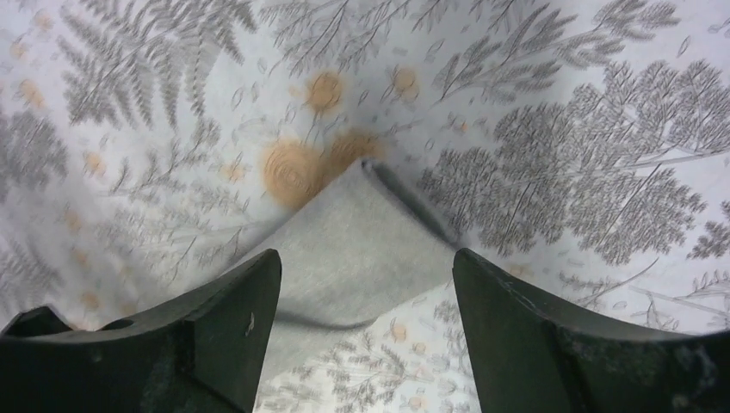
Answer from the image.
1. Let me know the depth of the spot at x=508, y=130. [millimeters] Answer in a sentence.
In camera coordinates, the spot at x=508, y=130 has a depth of 195 mm.
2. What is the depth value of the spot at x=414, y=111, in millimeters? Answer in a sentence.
Along the camera's viewing axis, the spot at x=414, y=111 is 202 mm out.
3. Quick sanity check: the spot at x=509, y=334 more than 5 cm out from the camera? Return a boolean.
true
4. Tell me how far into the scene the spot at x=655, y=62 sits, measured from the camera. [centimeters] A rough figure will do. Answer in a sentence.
The camera sees the spot at x=655, y=62 at a depth of 17 cm.
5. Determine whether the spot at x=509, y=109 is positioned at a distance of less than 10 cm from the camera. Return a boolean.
false
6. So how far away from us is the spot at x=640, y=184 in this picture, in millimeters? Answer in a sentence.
The spot at x=640, y=184 is at a depth of 191 mm.
